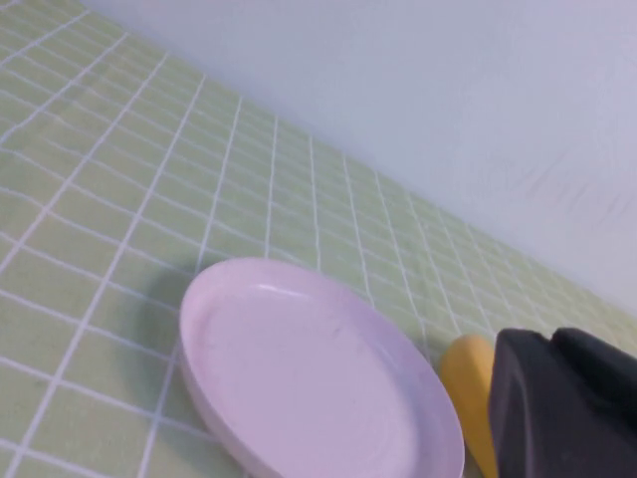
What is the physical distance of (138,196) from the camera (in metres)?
0.43

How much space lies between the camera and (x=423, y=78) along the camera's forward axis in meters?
0.72

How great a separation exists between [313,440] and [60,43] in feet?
1.51

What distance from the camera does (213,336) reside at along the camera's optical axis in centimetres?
35.1

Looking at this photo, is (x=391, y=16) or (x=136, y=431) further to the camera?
(x=391, y=16)

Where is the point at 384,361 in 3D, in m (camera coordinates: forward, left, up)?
(0.421, -0.048, -0.076)

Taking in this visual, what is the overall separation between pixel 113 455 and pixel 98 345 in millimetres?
64

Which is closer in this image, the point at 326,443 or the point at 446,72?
the point at 326,443

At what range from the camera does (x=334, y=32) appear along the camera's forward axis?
0.70 metres

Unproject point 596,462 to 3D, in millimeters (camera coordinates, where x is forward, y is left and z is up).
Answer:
(67, -31, -23)

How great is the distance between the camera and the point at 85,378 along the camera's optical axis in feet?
0.93

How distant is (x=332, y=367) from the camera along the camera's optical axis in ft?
1.27

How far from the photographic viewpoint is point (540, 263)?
853 millimetres

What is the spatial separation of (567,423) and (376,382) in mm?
329

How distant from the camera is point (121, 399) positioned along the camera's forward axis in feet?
0.94

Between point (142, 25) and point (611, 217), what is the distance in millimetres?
646

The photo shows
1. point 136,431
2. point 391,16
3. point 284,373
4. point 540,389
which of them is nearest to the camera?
point 540,389

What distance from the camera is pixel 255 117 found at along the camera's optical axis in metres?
0.71

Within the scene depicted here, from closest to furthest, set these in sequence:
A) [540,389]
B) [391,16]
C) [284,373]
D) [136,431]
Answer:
[540,389]
[136,431]
[284,373]
[391,16]

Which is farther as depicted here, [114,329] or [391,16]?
[391,16]

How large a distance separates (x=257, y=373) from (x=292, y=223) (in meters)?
0.21

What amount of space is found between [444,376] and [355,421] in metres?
0.10

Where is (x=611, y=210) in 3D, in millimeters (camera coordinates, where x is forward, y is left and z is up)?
(817, -397, 56)
